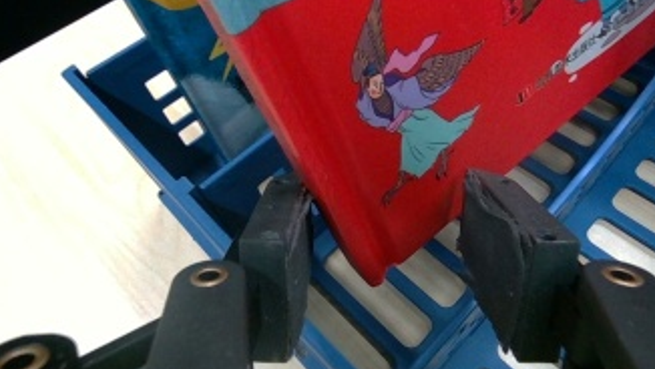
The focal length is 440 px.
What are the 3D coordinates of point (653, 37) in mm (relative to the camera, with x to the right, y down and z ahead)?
(141, -64, 178)

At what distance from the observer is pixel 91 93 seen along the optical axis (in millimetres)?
164

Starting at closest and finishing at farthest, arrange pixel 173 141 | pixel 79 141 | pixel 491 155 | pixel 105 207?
pixel 491 155 < pixel 173 141 < pixel 105 207 < pixel 79 141

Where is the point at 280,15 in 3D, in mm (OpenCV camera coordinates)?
(-9, -32, 81)

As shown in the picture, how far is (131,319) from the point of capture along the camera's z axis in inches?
8.47

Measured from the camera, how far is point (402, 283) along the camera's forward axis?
202mm

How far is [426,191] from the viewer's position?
107mm

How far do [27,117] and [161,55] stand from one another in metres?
0.191

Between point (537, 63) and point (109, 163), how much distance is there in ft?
0.801

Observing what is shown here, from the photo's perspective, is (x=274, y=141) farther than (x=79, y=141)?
No

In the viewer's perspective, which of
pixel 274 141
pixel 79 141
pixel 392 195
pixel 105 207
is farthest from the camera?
pixel 79 141

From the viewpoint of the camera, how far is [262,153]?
150 millimetres

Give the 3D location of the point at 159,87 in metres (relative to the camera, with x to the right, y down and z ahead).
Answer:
(-0.113, -0.066, 0.299)

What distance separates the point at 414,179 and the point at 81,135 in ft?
0.851

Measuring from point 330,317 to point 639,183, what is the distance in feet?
0.548

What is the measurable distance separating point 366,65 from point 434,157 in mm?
32

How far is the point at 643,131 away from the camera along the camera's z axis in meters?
0.225

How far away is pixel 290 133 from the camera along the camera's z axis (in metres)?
0.080

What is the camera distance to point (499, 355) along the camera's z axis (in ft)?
0.594

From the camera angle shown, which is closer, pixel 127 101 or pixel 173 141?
pixel 127 101

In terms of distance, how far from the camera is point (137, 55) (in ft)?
0.612

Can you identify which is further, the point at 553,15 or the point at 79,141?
the point at 79,141
